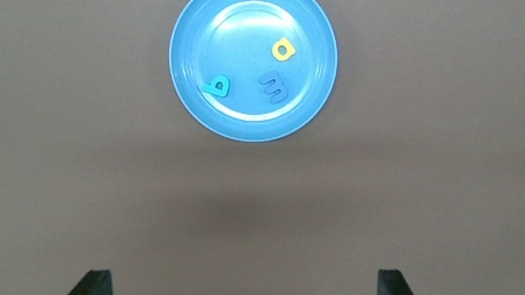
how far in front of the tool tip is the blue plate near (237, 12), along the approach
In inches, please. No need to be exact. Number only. 15
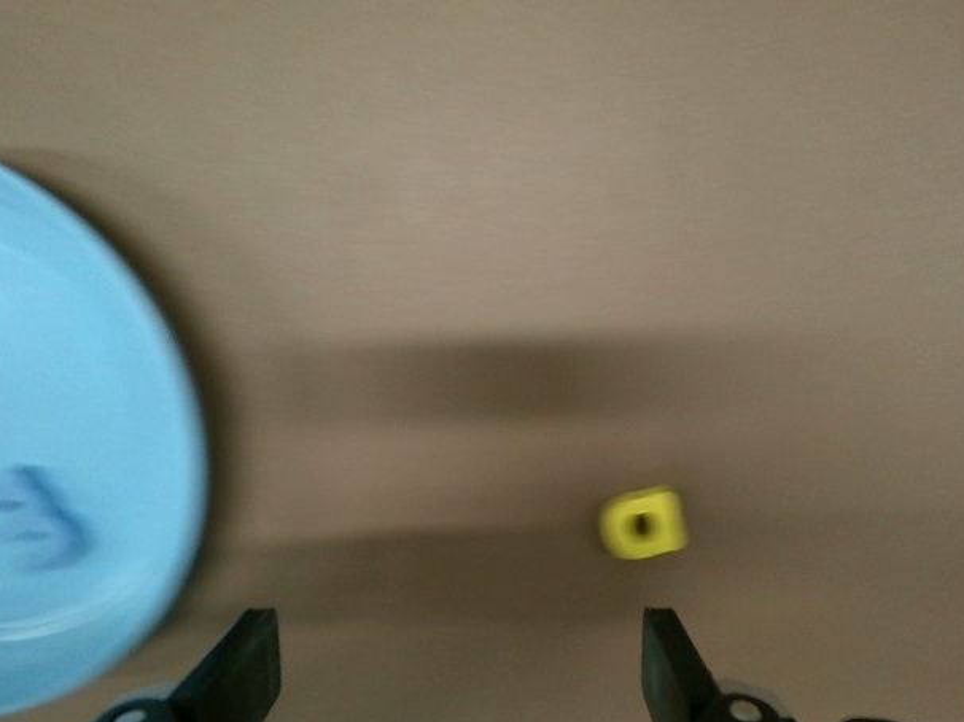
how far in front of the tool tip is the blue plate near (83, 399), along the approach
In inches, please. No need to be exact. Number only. 2
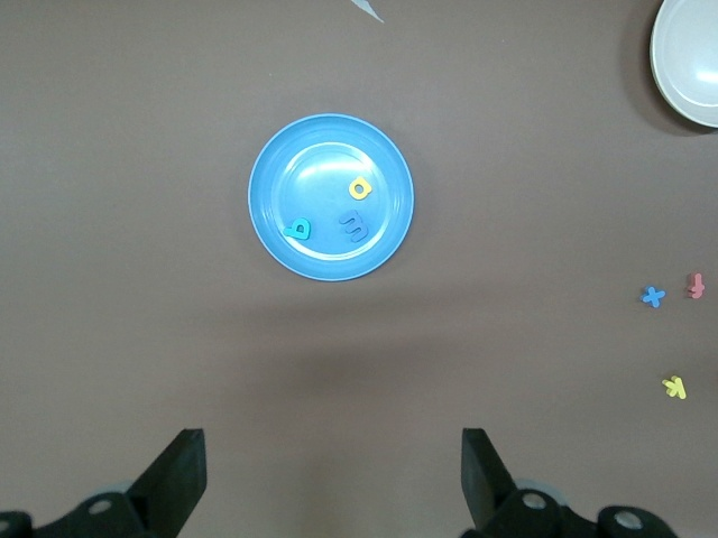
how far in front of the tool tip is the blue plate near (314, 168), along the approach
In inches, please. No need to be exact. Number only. 15
